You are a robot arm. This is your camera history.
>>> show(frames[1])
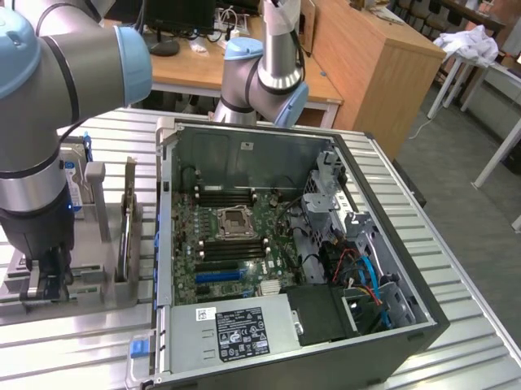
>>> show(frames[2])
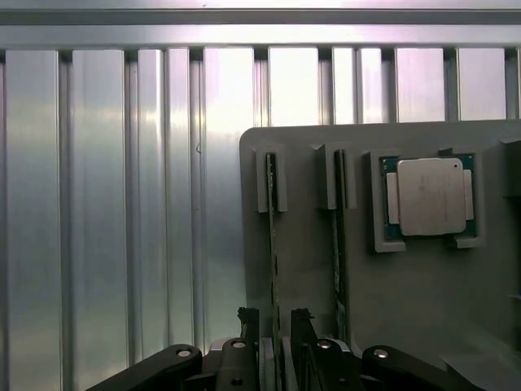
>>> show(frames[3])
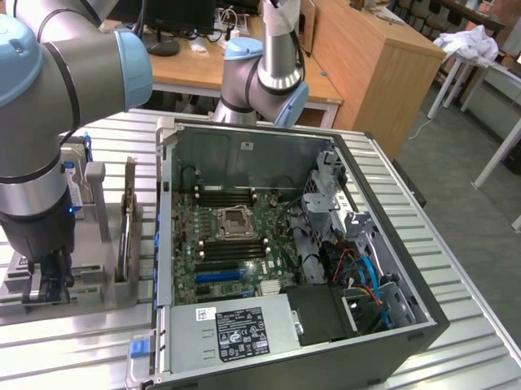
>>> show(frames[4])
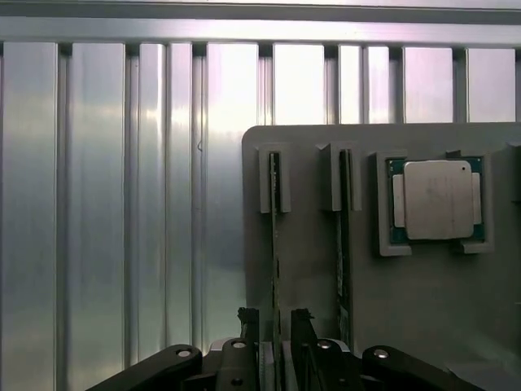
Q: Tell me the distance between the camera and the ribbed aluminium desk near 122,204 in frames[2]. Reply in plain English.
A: Looks like 19.3 cm.
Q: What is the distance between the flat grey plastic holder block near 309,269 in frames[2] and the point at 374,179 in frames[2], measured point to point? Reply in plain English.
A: Best guess: 6.4 cm.
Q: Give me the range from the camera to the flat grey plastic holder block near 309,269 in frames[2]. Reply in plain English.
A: Estimated at 18.8 cm.
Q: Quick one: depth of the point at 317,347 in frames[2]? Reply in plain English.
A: The depth is 10.2 cm.
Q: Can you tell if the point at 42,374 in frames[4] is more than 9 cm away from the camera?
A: yes
